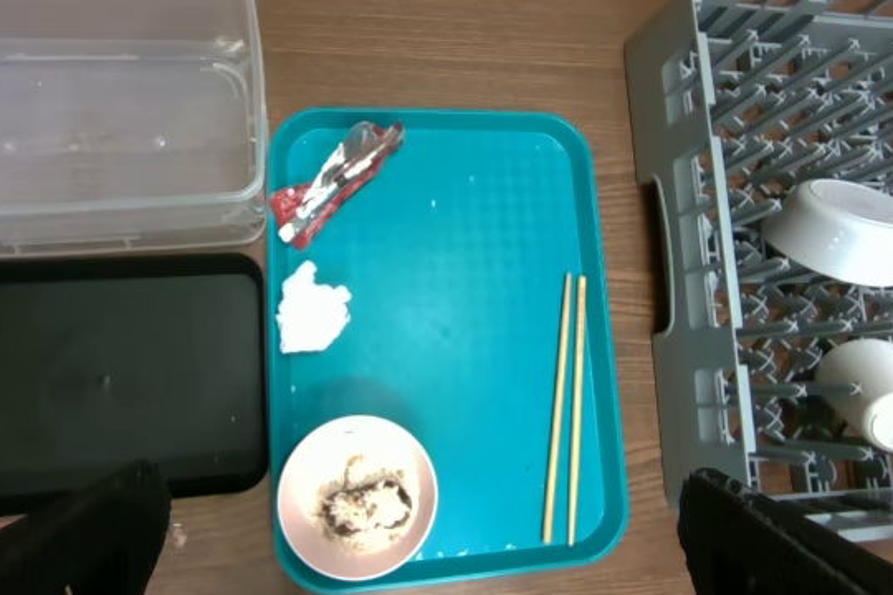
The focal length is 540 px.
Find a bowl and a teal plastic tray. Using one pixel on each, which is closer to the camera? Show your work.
Bowl: pixel (353, 437), depth ≈ 43.1 cm
Teal plastic tray: pixel (452, 245), depth ≈ 49.7 cm
Depths: 43.1 < 49.7
Closer to the camera: bowl
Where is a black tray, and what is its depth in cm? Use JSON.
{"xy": [81, 369], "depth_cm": 43.0}
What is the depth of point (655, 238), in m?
0.535
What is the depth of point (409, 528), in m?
0.421
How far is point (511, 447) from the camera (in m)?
0.477
